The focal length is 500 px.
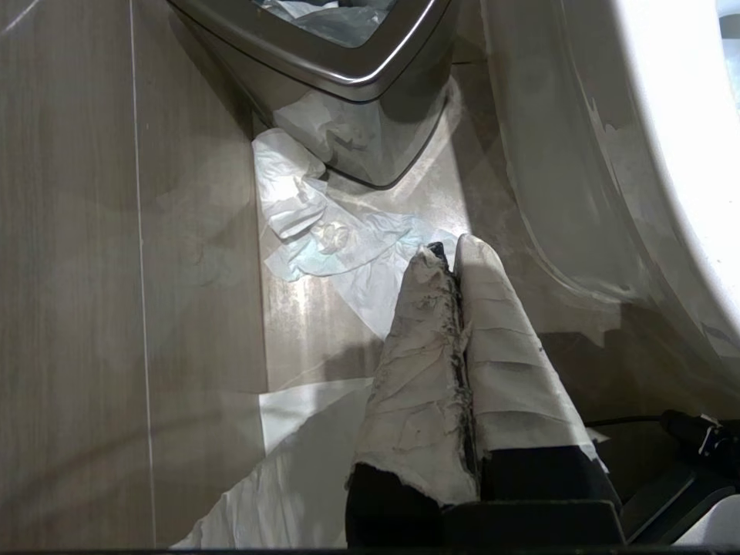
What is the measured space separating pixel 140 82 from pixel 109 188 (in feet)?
0.366

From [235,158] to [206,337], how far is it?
23.6 cm

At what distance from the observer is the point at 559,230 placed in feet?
2.156

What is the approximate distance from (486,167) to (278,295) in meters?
0.329

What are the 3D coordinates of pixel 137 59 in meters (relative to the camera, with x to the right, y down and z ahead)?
(-0.190, -0.178, 0.428)

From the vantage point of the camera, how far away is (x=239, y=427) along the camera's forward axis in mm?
574

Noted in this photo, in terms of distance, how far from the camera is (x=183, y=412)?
1.497 feet

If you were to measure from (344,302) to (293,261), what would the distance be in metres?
0.088

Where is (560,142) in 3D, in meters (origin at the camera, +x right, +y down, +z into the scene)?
(0.243, -0.173, 0.632)

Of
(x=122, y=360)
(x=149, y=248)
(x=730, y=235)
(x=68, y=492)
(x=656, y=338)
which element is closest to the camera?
(x=730, y=235)

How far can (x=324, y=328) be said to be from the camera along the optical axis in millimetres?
681

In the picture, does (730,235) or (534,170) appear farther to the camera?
(534,170)

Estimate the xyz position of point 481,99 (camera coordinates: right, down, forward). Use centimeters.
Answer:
(15.2, -24.1, 68.0)

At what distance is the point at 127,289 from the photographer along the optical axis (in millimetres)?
390

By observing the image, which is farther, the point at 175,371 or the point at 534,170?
the point at 534,170

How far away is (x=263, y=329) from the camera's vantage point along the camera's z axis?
26.97 inches

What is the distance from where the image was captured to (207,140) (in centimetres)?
55.6

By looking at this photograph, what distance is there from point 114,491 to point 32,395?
0.102 metres

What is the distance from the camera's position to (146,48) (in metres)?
0.443

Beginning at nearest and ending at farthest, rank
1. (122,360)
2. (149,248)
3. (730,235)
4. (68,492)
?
(730,235) → (68,492) → (122,360) → (149,248)

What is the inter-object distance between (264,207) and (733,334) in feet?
1.850

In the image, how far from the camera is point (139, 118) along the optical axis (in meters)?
0.424

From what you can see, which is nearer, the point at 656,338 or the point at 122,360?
the point at 122,360
